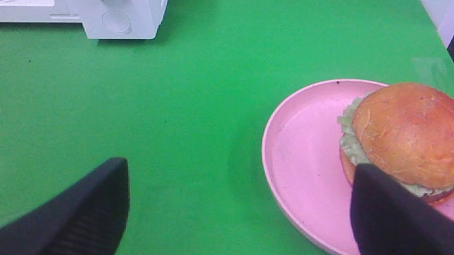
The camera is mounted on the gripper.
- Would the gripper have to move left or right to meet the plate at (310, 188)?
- right
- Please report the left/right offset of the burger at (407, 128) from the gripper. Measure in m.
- right by 0.141 meters
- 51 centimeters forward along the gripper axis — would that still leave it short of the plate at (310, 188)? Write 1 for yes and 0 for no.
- 0
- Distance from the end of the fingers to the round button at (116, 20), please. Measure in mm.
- approximately 424 millimeters
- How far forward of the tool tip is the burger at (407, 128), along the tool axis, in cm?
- approximately 18.4 centimeters
